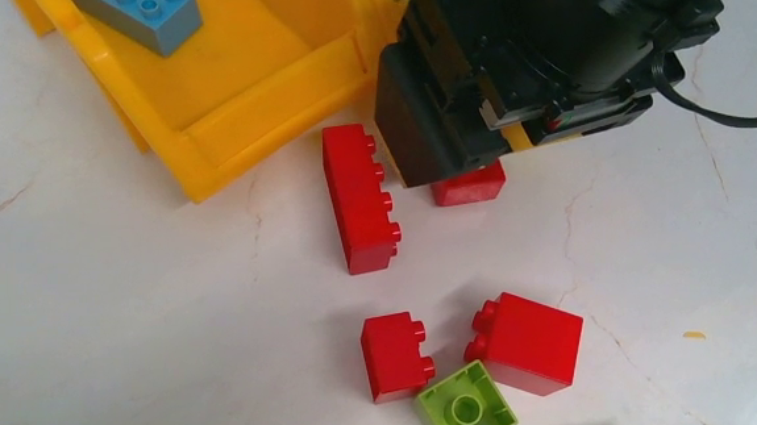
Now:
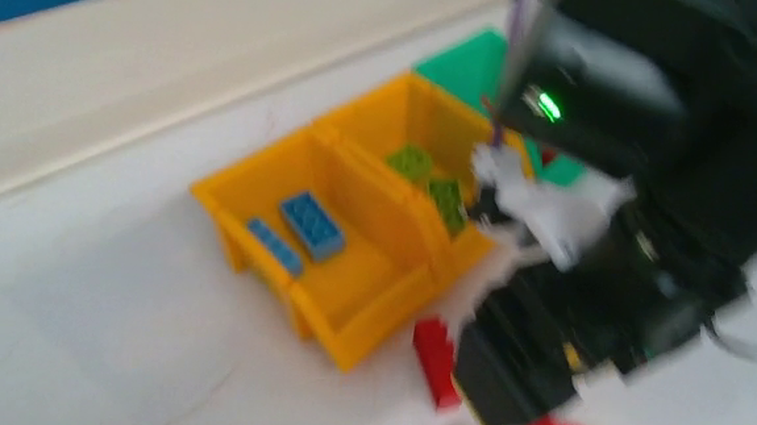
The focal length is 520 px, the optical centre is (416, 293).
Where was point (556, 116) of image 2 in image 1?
moved
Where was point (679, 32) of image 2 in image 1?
moved
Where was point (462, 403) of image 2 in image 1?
[390, 263]
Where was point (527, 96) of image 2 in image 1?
moved
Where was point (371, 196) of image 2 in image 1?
out of view
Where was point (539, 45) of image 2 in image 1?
moved
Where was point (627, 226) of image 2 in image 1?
moved
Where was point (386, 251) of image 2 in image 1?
[293, 23]
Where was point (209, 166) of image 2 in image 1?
out of view
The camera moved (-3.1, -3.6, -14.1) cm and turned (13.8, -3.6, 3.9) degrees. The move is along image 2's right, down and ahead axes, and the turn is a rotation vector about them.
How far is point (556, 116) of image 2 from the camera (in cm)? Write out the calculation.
Match in image 1: it moved, so can't triangulate
Depth by eye ≈ 17.2 cm
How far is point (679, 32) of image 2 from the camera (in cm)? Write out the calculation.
Match in image 1: it moved, so can't triangulate
Depth by eye ≈ 15.2 cm
